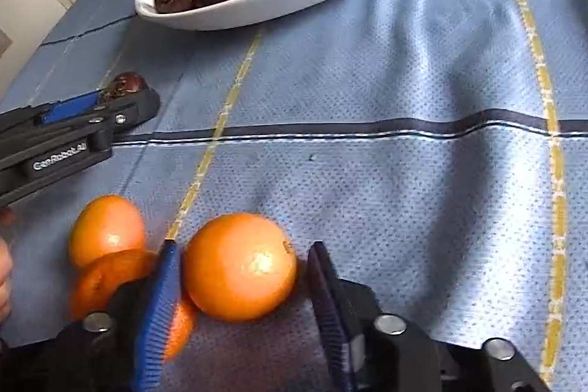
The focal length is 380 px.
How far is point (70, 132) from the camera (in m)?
0.154
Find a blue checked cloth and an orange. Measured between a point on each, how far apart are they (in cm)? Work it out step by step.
Blue checked cloth: pixel (512, 152), depth ≈ 10.9 cm
Orange: pixel (238, 264), depth ≈ 10.8 cm
Difference across the image ≈ 10.1 cm
Depth difference = 10.9 − 10.8 = 0.1 cm
Total distance = √(difference across the image² + depth difference²) = √(10.1² + 0.1²) = 10.1 cm
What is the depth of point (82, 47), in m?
0.400
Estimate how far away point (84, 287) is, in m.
0.121
